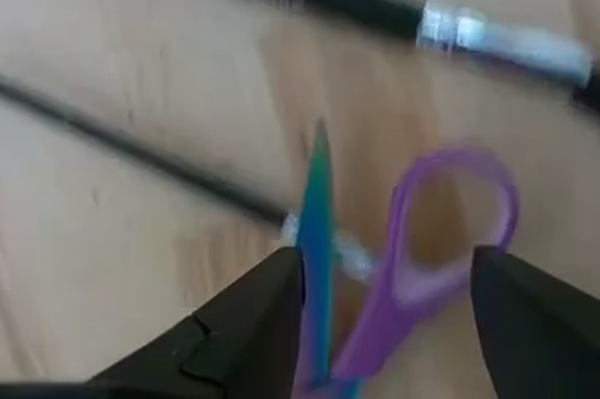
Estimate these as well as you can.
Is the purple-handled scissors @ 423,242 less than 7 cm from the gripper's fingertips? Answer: Yes.
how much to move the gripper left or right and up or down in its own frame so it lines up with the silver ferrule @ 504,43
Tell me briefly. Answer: Move 3.2 cm right and 3.8 cm up.
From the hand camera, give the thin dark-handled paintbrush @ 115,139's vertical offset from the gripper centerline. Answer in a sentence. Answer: In tool coordinates, the vertical delta from the gripper's pointing axis to the thin dark-handled paintbrush @ 115,139 is 1.2 cm up.
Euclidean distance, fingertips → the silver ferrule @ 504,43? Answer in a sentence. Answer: From the fingertips, the distance to the silver ferrule @ 504,43 comes to 6.8 cm.
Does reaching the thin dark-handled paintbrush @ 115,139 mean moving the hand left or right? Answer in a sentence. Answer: From the hand's current position, the thin dark-handled paintbrush @ 115,139 is to the left.
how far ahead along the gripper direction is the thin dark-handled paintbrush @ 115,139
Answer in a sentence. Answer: The remaining forward travel before the fingers are even with the thin dark-handled paintbrush @ 115,139 is 4.9 cm.
